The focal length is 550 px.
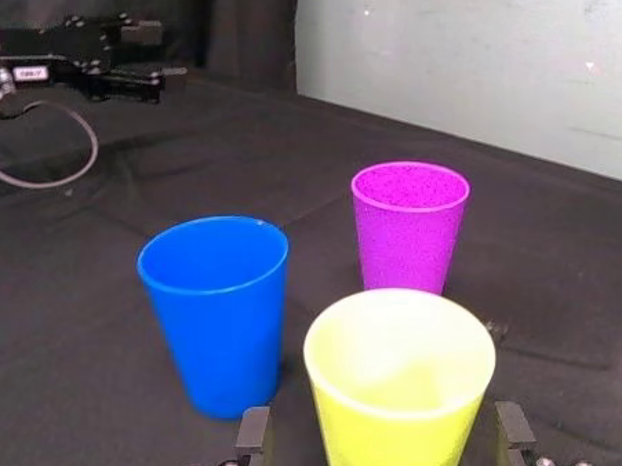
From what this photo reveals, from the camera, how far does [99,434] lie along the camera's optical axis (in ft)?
0.841

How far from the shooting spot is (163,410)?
267 millimetres

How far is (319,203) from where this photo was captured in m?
0.459

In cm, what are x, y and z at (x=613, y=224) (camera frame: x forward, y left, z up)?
(41.5, -24.0, 0.7)

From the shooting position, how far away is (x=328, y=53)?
1.044 metres

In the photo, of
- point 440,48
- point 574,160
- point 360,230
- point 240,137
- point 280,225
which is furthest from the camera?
point 440,48

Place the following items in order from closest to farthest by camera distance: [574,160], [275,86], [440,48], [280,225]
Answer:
[280,225] → [574,160] → [440,48] → [275,86]

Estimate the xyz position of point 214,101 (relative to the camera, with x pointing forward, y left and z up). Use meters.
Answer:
(0.726, 0.125, 0.172)

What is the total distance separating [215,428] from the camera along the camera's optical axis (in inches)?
10.08

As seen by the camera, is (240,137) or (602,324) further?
(240,137)

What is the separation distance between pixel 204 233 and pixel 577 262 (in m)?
0.261

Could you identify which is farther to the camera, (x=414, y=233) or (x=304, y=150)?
(x=304, y=150)

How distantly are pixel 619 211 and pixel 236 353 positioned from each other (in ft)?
1.172

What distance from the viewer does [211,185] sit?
19.61 inches

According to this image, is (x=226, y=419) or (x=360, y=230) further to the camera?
(x=360, y=230)

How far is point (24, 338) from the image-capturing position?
320 mm

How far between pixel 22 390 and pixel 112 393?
4.6cm

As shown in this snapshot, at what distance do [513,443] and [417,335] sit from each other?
62 millimetres

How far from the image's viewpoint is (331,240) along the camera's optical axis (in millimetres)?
405

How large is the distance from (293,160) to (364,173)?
23.8 centimetres

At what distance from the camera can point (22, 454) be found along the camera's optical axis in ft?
0.815

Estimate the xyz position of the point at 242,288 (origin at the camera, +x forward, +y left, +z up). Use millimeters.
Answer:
(213, 26, -22)

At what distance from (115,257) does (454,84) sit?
65.2 centimetres
